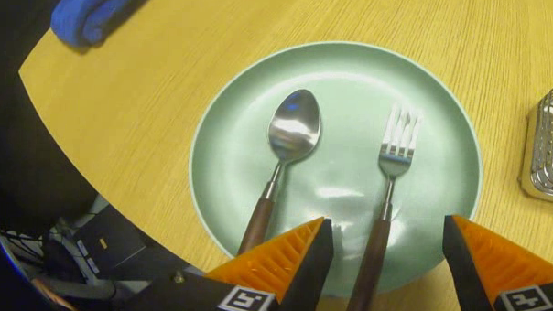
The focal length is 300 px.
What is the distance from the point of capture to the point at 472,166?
0.17 m

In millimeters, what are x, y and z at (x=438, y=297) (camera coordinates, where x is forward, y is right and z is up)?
(165, 95, -119)

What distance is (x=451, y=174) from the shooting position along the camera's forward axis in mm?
182

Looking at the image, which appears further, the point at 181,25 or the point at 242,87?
the point at 181,25

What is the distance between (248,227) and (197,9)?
29.9 cm

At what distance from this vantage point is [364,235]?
18.8 cm

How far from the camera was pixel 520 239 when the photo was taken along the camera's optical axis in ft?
0.53

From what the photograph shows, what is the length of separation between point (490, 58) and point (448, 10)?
0.288 ft

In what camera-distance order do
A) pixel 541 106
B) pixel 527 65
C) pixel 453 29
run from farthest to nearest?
pixel 453 29 → pixel 527 65 → pixel 541 106

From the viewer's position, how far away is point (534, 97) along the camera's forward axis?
0.19 meters

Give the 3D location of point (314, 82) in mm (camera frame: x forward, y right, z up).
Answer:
(241, 30, 69)

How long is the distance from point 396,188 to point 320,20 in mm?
208

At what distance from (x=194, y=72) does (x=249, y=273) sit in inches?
9.30

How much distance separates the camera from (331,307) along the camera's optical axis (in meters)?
0.18

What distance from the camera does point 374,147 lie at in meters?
0.21

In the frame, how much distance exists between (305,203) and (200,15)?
278mm

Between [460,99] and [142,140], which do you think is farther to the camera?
[142,140]

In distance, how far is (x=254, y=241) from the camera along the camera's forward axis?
18.1 cm

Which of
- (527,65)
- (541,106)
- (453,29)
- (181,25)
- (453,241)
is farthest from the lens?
(181,25)

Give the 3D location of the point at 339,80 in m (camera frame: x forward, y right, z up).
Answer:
(0.237, 0.050, 0.071)

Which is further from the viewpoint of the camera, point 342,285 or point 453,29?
point 453,29

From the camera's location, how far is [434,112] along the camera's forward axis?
201 mm

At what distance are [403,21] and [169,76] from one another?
25.3cm
